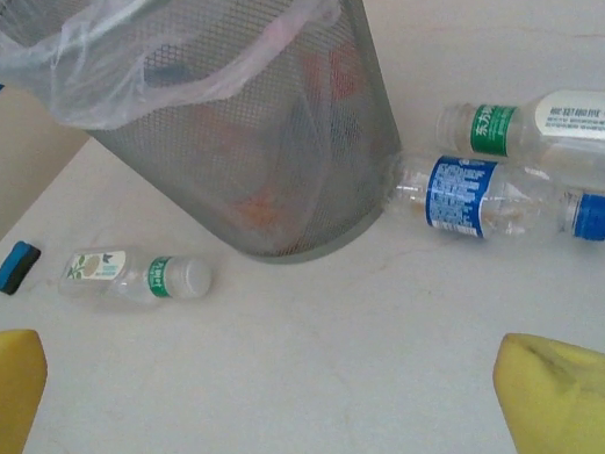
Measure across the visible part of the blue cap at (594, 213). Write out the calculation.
Physical size: about 3.0 cm
Opposite edges: (588, 239), (599, 195)
Size in the image = sqrt((599 - 588)^2 + (239 - 195)^2) = 45 px
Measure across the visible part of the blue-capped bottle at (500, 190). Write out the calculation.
Physical size: about 5.4 cm
Opposite edges: (495, 238), (504, 164)
Size in the image = sqrt((504 - 495)^2 + (238 - 164)^2) = 75 px
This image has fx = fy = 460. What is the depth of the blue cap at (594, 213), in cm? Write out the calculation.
Depth = focal length * physical size / size in the image = 460 * 3.0 / 45 = 30.7 cm
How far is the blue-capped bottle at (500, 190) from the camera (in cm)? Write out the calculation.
Depth = focal length * physical size / size in the image = 460 * 5.4 / 75 = 33.1 cm
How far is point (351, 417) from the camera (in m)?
0.328
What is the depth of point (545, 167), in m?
0.342
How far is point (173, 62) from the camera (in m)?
0.236
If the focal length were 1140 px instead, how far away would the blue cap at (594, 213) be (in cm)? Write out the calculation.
Depth = focal length * physical size / size in the image = 1140 * 3.0 / 45 = 76.0 cm
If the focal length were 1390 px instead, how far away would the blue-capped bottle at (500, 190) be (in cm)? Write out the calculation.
Depth = focal length * physical size / size in the image = 1390 * 5.4 / 75 = 100.1 cm
